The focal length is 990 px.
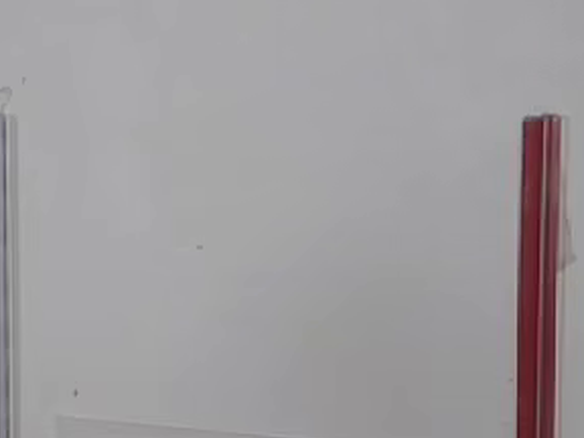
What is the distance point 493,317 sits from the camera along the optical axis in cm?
29.1

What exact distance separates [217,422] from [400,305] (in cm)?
6.6

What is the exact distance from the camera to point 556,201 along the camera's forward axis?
29.0cm

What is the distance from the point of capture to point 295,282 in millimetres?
296

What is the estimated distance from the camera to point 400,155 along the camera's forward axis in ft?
0.96

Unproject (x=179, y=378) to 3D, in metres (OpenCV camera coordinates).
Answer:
(-0.034, 0.049, 0.298)

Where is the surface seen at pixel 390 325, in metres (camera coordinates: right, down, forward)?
(0.029, 0.032, 0.293)

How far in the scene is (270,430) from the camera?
296 millimetres

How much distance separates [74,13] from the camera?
0.30 meters

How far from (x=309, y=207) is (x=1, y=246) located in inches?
3.80

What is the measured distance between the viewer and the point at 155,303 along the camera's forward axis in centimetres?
29.9

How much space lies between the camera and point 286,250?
0.30 metres

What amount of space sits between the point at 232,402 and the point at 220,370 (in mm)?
11

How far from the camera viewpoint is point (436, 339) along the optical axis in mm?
292

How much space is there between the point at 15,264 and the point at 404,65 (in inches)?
5.21

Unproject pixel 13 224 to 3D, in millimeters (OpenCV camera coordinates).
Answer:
(-86, 2, 303)

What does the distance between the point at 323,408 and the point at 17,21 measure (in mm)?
150

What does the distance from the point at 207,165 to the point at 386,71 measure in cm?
5.9
